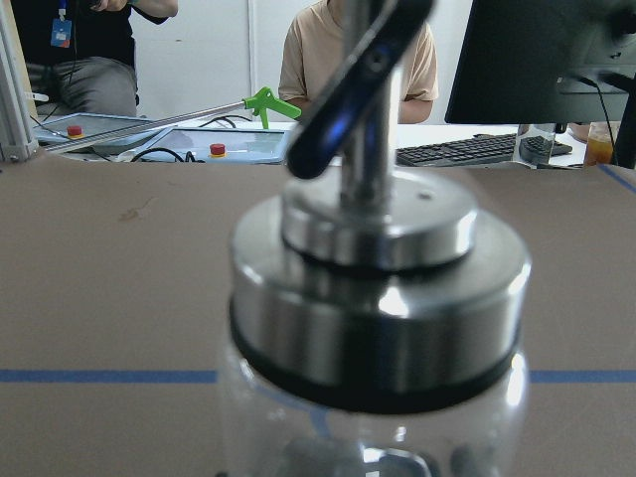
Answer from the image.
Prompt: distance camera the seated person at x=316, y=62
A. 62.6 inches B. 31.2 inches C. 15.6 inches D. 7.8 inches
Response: A. 62.6 inches

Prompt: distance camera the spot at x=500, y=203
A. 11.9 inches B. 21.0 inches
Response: B. 21.0 inches

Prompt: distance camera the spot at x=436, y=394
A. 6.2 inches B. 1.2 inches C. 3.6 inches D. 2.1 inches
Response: C. 3.6 inches

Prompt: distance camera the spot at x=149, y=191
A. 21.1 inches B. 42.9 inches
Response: A. 21.1 inches

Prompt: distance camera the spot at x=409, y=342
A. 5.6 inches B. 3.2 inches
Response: B. 3.2 inches

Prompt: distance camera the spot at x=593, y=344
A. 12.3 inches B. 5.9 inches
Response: A. 12.3 inches

